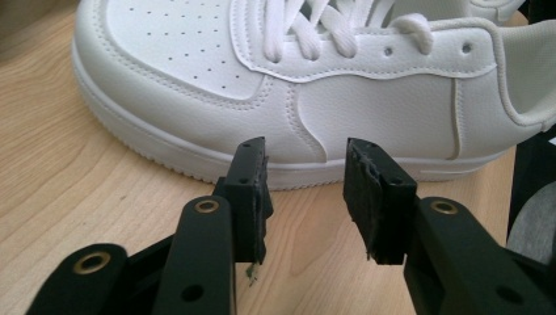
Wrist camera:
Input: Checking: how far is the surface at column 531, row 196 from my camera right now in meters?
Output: 0.25
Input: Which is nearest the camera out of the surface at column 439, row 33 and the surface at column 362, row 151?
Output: surface at column 362, row 151
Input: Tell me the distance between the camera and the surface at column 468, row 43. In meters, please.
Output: 0.12
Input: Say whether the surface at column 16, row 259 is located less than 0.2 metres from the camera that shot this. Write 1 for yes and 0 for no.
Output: 1
